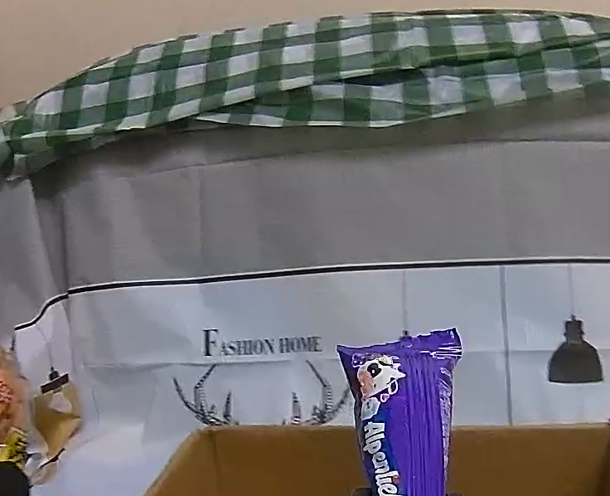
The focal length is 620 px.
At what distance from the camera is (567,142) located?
0.579m

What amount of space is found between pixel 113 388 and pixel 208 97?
1.084ft

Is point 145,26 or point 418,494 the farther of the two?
point 145,26

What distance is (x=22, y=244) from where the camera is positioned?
0.666m

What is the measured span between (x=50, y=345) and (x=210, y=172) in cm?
24.9

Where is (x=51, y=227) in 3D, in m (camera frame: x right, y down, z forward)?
(-0.297, -0.033, 0.687)

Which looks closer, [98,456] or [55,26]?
[98,456]

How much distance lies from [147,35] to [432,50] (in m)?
0.433

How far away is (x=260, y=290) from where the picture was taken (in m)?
0.643

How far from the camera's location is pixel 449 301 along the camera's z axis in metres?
0.590

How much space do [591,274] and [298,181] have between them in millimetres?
308

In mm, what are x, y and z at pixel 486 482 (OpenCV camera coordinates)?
(113, 146, 356)

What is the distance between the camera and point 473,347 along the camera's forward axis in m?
0.573

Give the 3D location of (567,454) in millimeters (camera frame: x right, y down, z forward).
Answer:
(160, 125, 341)

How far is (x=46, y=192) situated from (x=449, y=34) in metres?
0.483

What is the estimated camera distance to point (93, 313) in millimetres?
664

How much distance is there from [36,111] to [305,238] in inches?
14.34

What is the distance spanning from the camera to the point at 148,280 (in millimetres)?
661

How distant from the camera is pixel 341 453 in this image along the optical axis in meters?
0.373

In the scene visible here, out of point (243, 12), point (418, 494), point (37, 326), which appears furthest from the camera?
point (243, 12)

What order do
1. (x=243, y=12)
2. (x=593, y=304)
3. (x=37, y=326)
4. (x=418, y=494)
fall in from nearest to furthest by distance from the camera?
(x=418, y=494) → (x=593, y=304) → (x=37, y=326) → (x=243, y=12)

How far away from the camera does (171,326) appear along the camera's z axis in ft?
2.132
